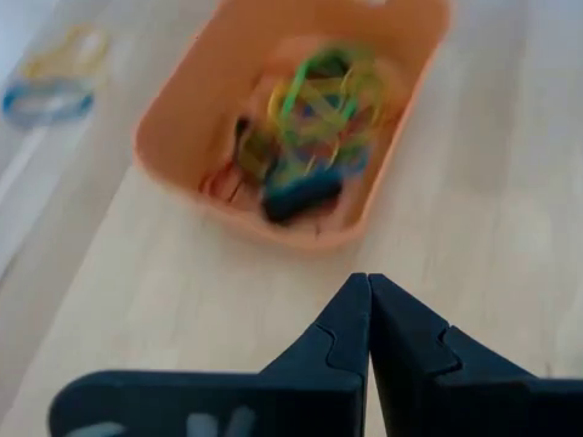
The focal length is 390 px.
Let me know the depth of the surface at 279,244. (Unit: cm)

I'd estimate 28.0 cm.

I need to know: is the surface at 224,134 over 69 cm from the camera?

no

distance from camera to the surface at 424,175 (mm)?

Approximately 291 mm.

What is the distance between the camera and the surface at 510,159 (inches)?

It's 11.4 in away.

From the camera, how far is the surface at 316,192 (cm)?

The surface at 316,192 sits about 26.9 cm away.

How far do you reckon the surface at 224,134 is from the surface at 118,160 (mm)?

Around 87 mm, point to point.

